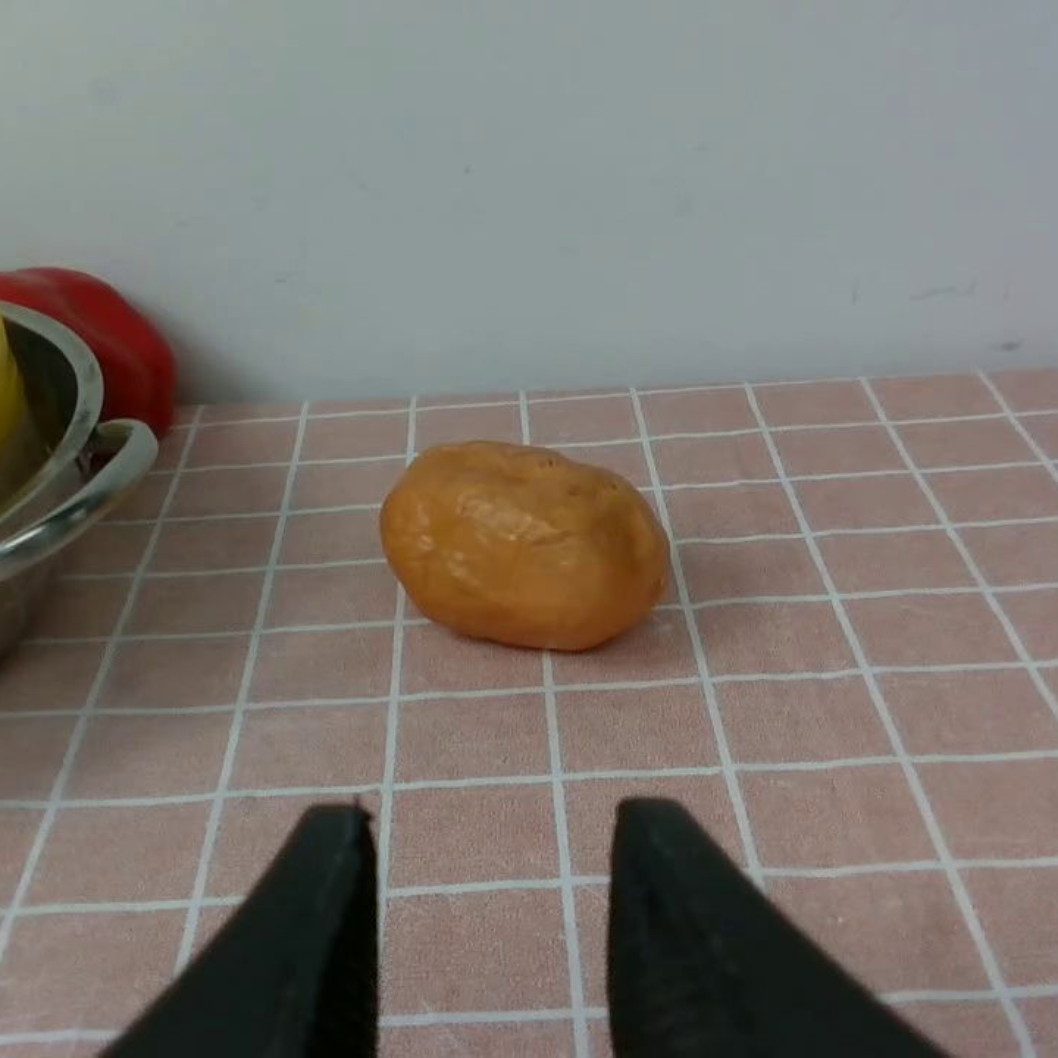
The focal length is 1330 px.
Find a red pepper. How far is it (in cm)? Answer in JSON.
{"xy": [59, 291], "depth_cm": 53.3}
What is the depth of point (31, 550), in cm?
37.3
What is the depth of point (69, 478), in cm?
39.5
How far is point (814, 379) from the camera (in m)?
0.57
